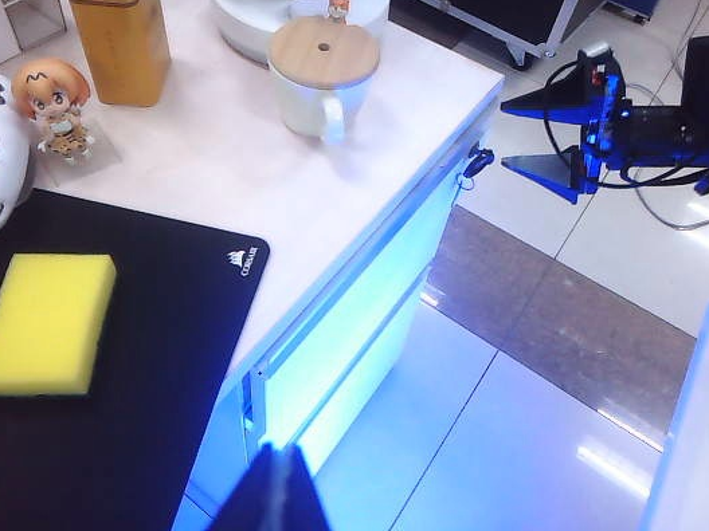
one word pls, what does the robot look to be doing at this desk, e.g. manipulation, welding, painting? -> Manipulation
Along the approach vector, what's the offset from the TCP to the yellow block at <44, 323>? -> around 10.2 in
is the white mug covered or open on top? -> The mug is covered with a lid.
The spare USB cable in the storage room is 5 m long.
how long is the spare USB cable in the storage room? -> The spare USB cable is 5 m long.
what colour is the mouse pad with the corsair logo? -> Black
